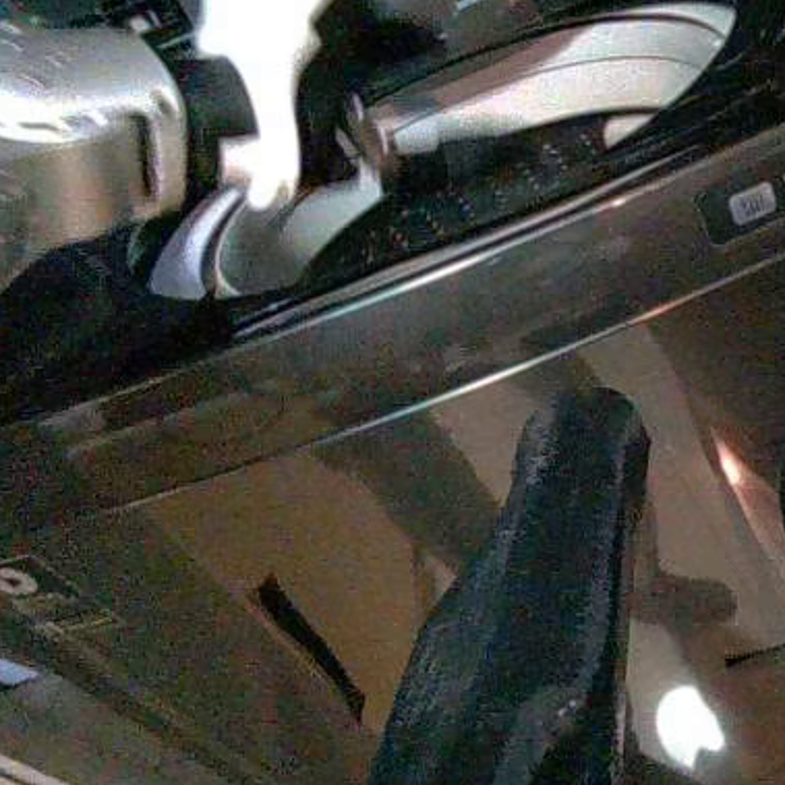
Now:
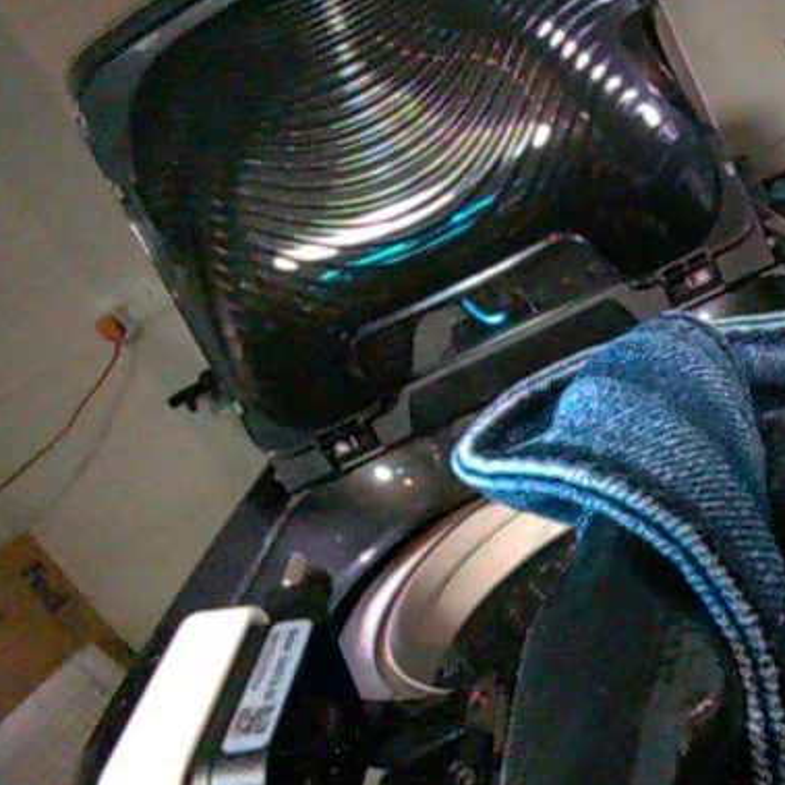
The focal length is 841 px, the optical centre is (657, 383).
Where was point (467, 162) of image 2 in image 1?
out of view
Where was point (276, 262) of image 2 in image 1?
out of view
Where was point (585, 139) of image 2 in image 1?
out of view
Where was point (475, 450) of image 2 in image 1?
moved
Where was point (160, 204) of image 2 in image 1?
out of view
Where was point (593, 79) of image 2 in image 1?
out of view
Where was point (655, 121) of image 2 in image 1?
out of view
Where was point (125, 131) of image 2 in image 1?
out of view
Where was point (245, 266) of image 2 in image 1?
out of view
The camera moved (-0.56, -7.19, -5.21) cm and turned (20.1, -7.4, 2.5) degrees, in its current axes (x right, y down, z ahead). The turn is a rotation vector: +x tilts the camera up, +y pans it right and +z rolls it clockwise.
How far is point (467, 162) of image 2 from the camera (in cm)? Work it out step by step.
Match in image 1: out of view, so can't triangulate
Depth by eye ≈ 64.8 cm
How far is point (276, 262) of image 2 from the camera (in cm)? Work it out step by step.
Match in image 1: out of view, so can't triangulate
Depth by eye ≈ 67.5 cm
